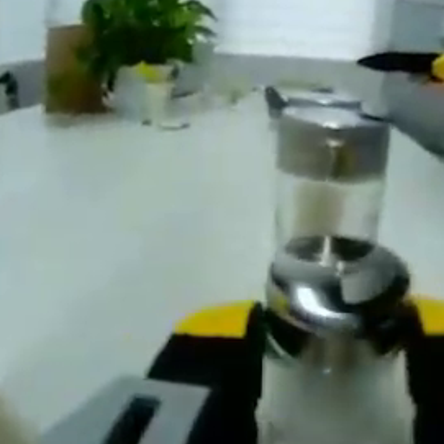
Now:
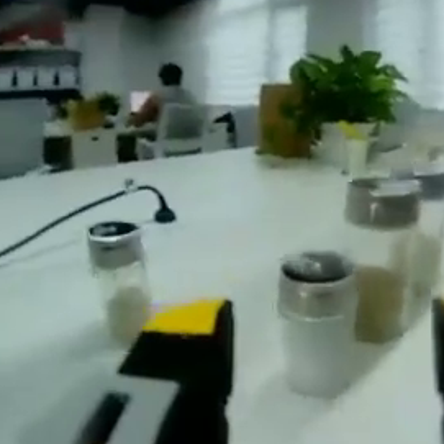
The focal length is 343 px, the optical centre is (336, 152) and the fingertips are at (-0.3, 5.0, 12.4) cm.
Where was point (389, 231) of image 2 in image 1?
[356, 182]
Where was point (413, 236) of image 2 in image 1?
[382, 185]
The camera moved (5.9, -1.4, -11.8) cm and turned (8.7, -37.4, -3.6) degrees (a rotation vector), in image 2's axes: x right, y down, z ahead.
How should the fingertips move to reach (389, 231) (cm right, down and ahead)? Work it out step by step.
Match in image 1: (356, 182)
Lens distortion: small
Corrected for the turn = (356, 182) rotated by (-8.7, 37.4, 3.6) degrees = (632, 267)
Shift in x = 632 - 389 = 243 px
Pixels from centre = 632 - 336 = 296 px
Depth = (focal length * move right - pixels from centre * move ahead) / shift = (343 * 5.9 - 296 * (-11.8)) / 243 = (2023.7 - (-3492.8)) / 243 = 5516.5 / 243 = 22.7 cm
Right of the camera ≈ 3.6 cm
Down from the camera ≈ 5.4 cm
Offset = (right, down, depth) - fingertips = (3.6, 5.4, 22.7) - (-0.3, 5.0, 12.4) = (3.9, 0.4, 10.3) cm
Would the fingertips close on that exact spot? no
